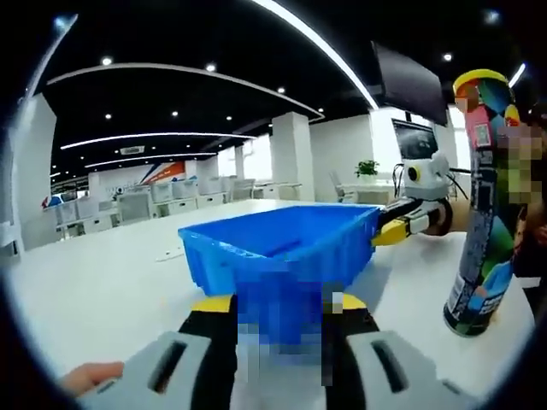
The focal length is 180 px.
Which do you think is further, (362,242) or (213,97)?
(213,97)

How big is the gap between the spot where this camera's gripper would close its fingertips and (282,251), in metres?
0.154

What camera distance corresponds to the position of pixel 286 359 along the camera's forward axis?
0.100 m

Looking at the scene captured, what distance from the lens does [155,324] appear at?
12.3 cm

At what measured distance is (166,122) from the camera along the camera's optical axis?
3670mm

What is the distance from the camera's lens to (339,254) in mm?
128

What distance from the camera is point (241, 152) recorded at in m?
5.897

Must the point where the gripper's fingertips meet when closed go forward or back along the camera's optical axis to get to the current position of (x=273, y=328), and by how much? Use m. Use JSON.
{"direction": "back", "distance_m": 0.036}

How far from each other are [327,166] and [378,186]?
3.293m

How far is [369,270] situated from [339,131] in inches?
204.21

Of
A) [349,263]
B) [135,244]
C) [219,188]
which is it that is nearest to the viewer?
[349,263]

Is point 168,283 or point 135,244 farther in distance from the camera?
point 135,244

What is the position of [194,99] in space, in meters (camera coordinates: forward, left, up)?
(3.036, 1.828, 2.338)

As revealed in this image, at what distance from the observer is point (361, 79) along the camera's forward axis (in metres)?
2.551

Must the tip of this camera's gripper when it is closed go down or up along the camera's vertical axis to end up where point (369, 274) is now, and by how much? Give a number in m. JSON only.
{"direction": "down", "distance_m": 0.038}

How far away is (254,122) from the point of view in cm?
493.4

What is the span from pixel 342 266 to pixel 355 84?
11.513 ft

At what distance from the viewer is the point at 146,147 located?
15.716ft

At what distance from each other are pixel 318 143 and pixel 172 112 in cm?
413.2

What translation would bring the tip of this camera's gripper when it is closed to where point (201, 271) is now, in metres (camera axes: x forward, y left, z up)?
(0.025, 0.070, -0.009)

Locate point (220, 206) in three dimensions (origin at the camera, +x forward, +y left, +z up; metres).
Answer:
(0.977, 0.329, 0.010)

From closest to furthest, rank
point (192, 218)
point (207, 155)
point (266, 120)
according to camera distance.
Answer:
point (192, 218) < point (266, 120) < point (207, 155)

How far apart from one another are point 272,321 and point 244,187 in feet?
9.141

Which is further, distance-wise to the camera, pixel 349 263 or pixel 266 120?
pixel 266 120

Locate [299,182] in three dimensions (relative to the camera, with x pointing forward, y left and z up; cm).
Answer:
(437.4, -49.8, 63.1)

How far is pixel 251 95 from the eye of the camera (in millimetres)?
3364

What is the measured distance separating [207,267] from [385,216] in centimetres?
26.4
